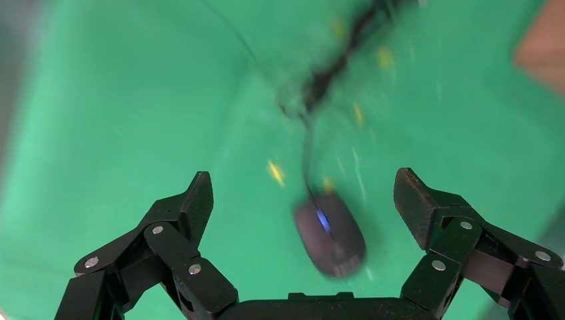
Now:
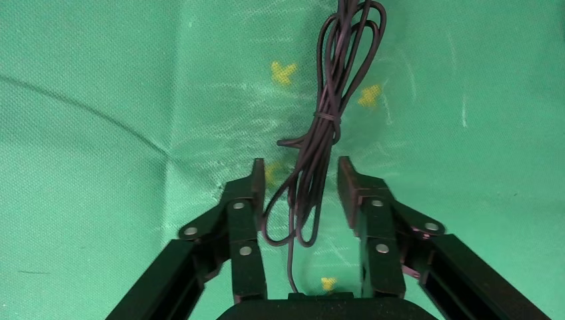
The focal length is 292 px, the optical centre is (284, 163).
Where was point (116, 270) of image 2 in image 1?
[190, 120]
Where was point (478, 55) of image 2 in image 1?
[456, 42]
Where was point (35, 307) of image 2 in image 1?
[129, 131]
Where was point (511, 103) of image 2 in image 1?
[470, 81]
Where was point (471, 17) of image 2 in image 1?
[456, 14]
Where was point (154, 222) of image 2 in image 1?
[226, 92]
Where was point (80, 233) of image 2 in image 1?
[176, 85]
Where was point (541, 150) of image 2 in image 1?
[482, 122]
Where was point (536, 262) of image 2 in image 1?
hidden
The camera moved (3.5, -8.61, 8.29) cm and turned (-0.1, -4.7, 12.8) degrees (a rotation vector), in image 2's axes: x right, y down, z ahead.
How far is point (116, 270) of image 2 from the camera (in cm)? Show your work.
In image 1: (190, 120)
Lens distortion: small
Without the rotation = (190, 120) rotated by (0.1, 4.7, -12.8) degrees = (209, 139)
Shift in y = 139 - 270 = -131 px
Pixels from centre = 139 - 163 = -24 px
Depth = (focal length * move down - pixels from centre * move ahead) / shift = (292 * (-8.61) - (-24) * 8.29) / (-131) = (-2514.12 - (-198.96)) / (-131) = -2315.16 / (-131) = 17.7 cm
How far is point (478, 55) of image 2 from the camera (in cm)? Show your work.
In image 1: (456, 42)
Lens distortion: small
Without the rotation = (456, 42) rotated by (0.1, 4.7, -12.8) degrees = (456, -4)
Shift in y = -4 - 55 = -59 px
Pixels from centre = -4 - 163 = -167 px
Depth = (focal length * move down - pixels from centre * move ahead) / shift = (292 * (-8.61) - (-167) * 8.29) / (-59) = (-2514.12 - (-1384.43)) / (-59) = -1129.69 / (-59) = 19.1 cm
